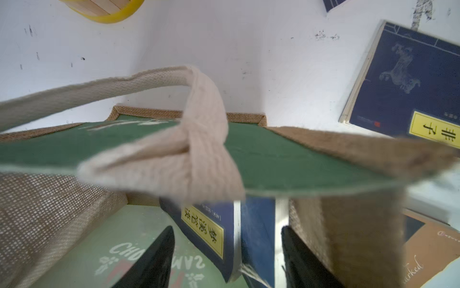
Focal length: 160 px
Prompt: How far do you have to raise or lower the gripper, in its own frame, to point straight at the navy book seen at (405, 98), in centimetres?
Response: The gripper's vertical error to the navy book seen at (405, 98), expressed in its own frame, is 4.1 centimetres up.

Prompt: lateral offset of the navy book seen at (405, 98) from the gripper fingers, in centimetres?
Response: Measured left/right from the fingertips, the navy book seen at (405, 98) sits 23.4 centimetres right.

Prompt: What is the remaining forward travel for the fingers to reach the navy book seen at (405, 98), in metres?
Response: In the gripper's forward direction, the gap from the tips to the navy book seen at (405, 98) measures 0.156 metres.

